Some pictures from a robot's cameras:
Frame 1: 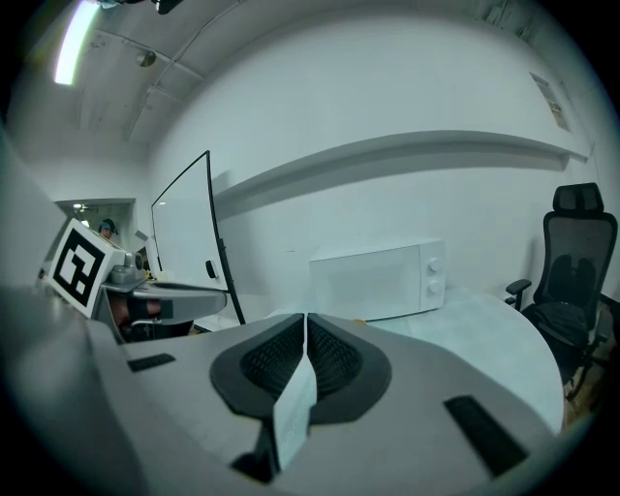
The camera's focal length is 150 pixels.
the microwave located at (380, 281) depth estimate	43 cm
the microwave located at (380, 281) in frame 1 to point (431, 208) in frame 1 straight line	58 cm
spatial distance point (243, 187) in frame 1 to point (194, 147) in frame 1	77 cm
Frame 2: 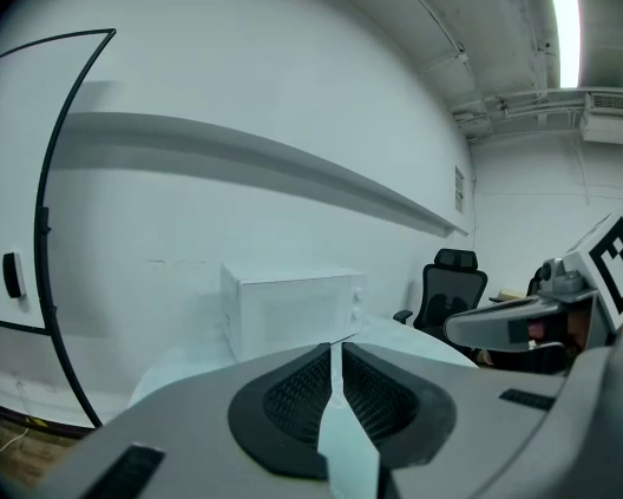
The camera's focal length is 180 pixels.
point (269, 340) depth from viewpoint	42 cm
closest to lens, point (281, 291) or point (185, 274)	Point (281, 291)
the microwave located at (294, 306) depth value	46 cm
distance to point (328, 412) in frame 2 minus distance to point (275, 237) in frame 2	-53 cm
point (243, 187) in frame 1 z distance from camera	92 cm
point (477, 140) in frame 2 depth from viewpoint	190 cm
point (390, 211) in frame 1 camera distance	73 cm
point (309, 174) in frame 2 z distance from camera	90 cm
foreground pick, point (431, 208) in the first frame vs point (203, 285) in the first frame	Point (431, 208) in the first frame
